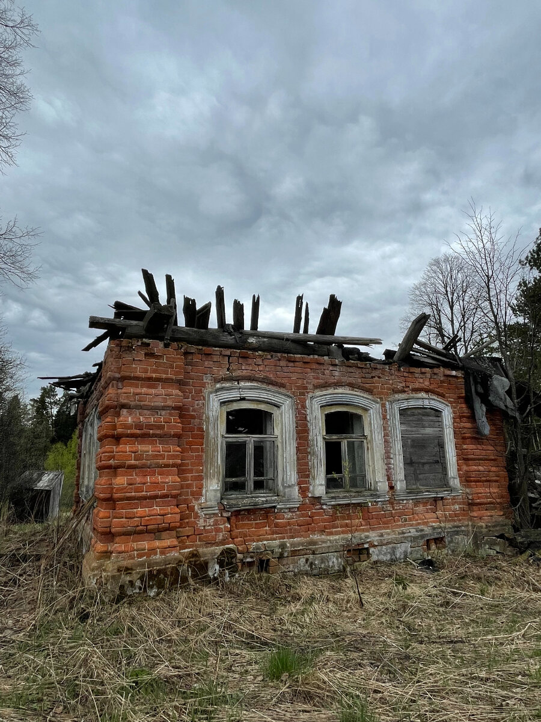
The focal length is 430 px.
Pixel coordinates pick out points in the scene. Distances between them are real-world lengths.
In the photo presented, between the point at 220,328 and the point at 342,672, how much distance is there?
4559mm

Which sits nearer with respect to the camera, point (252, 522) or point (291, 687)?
point (291, 687)

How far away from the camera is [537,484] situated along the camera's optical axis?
8.55m

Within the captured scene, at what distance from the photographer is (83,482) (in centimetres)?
898

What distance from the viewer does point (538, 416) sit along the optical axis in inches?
361

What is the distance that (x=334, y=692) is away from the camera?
3285mm

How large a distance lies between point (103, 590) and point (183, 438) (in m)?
1.95

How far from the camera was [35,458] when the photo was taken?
24.4 m

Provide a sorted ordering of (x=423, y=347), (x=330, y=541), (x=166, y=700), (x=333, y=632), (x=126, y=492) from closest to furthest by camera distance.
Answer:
1. (x=166, y=700)
2. (x=333, y=632)
3. (x=126, y=492)
4. (x=330, y=541)
5. (x=423, y=347)

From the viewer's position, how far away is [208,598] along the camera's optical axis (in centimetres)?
512

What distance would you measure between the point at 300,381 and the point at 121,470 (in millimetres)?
2942

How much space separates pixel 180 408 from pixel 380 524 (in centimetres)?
371

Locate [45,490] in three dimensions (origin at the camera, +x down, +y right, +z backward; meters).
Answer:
(6.38, -11.10, -21.48)

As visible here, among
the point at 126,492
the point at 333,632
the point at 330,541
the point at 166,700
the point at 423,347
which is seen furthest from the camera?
the point at 423,347

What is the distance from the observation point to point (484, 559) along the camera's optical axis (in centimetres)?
729

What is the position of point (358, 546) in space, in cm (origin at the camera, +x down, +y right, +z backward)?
(285, 136, -669)

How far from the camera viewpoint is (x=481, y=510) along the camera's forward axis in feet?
25.3

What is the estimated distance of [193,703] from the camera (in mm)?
3166

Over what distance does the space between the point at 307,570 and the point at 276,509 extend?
0.98 meters

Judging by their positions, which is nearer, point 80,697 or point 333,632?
point 80,697

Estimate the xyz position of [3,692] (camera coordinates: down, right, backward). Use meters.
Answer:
(2.51, -2.02, -3.29)

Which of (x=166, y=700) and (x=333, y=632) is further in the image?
(x=333, y=632)

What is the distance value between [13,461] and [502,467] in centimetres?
2248
